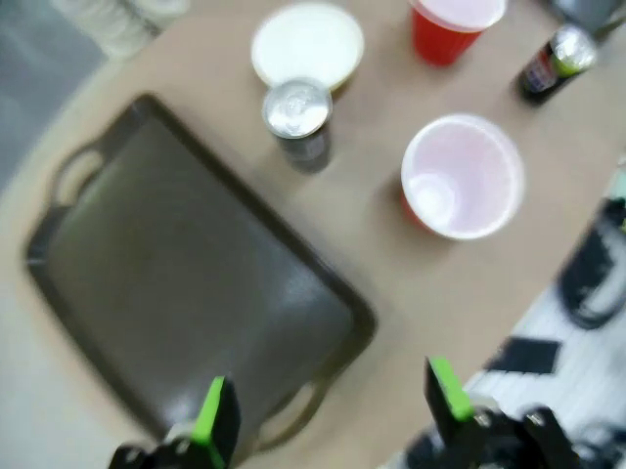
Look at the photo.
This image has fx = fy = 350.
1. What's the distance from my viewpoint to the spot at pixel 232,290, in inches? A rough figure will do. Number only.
14
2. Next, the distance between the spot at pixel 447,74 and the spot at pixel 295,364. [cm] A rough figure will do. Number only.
37
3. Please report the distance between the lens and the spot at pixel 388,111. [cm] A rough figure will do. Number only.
37
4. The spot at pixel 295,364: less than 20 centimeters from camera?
no
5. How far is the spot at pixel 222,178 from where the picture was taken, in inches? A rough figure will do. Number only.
15
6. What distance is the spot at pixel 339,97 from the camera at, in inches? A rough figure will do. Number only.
15
